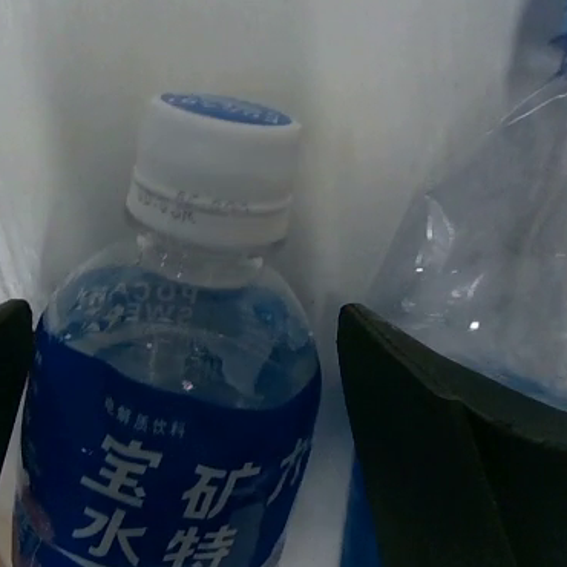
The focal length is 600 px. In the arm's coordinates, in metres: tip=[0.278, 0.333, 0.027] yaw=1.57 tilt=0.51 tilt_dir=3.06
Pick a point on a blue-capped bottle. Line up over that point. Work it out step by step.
Blue-capped bottle: pixel (176, 380)
Spot straight below the gripper: (181, 314)
Offset right in the image ≈ -0.001 m
Offset up in the image ≈ 0.012 m (measured in the arm's xy plane; from this camera angle, the point appears below the landing spot)
Image right, in the arm's axes = (cos(yaw), sin(yaw)) = (cos(1.57), sin(1.57)) = (0.001, 1.000)
Image up, in the arm's axes = (-sin(yaw), cos(yaw)) = (-1.000, 0.001)
Move = offset right × image right + offset up × image up = -0.001 × (0.001, 1.000) + 0.012 × (-1.000, 0.001) = (-0.012, -0.001) m
Goal = tip + move = (0.278, 0.333) + (-0.012, -0.001) = (0.266, 0.332) m
Length of the move = √((-0.012)² + (-0.001)²) = 0.012 m
Lined up already (within 0.02 m)? 0.012 < 0.02, so yes
